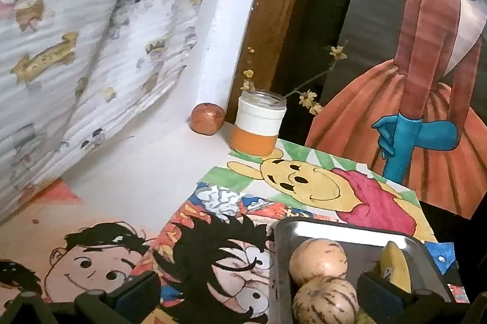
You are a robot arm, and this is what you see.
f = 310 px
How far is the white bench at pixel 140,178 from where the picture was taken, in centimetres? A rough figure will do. Somewhere near 38cm.
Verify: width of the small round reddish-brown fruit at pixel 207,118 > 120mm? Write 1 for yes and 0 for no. 0
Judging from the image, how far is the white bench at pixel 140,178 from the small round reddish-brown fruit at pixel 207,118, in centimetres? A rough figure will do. Roughly 21cm.
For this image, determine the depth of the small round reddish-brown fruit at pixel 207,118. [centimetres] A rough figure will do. It's about 54cm away.
